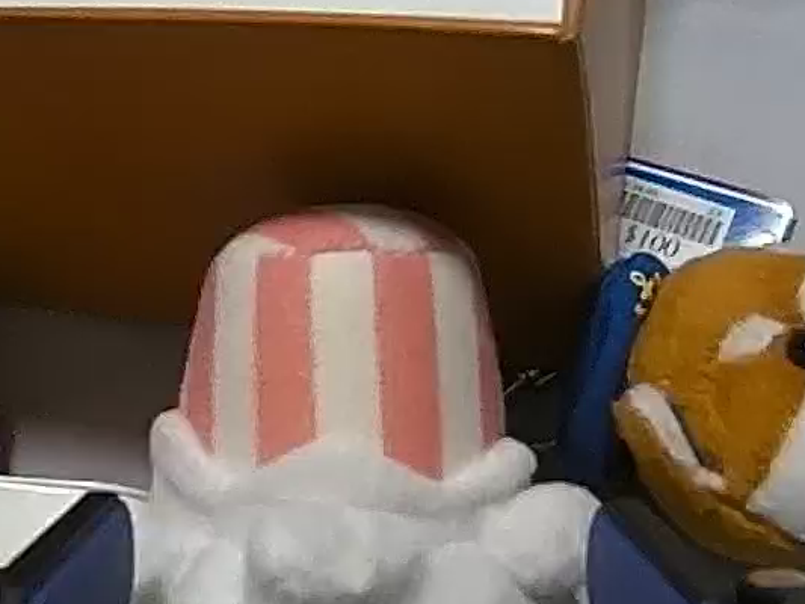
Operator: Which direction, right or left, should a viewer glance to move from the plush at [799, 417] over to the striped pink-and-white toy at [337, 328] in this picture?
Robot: left
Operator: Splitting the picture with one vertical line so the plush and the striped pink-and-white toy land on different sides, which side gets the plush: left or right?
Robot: right
